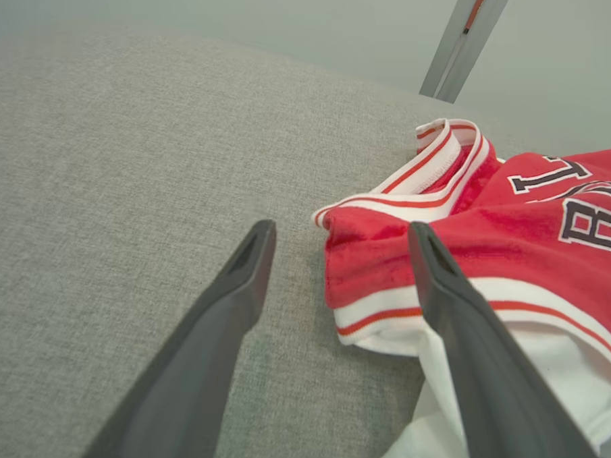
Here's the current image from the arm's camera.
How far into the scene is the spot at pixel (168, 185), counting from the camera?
19.4 cm
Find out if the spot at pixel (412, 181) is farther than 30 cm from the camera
no
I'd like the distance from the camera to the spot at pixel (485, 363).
6.1 cm
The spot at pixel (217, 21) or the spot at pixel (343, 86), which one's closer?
the spot at pixel (343, 86)
